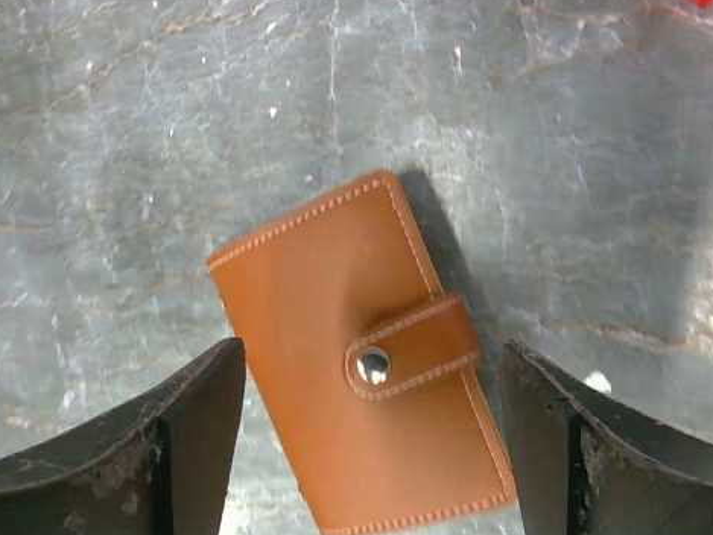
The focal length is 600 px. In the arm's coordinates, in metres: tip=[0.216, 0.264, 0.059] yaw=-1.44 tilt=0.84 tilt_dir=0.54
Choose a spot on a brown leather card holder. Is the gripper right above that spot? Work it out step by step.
Brown leather card holder: pixel (361, 350)
Spot straight below the gripper: (406, 333)
Gap right in the image ≈ -0.013 m
Gap up in the image ≈ -0.005 m
Image right, in the arm's axes = (cos(yaw), sin(yaw)) = (cos(-1.44), sin(-1.44)) = (0.130, -0.991)
Image up, in the arm's axes = (-sin(yaw), cos(yaw)) = (0.991, 0.130)
Move = gap right × image right + gap up × image up = -0.013 × (0.130, -0.991) + (-0.005) × (0.991, 0.130) = (-0.007, 0.012) m
New position = tip + move = (0.216, 0.264) + (-0.007, 0.012) = (0.209, 0.276) m
Length of the move = √((-0.007)² + 0.012²) = 0.014 m
Lined up (within 0.02 m)? 0.014 < 0.02, so yes
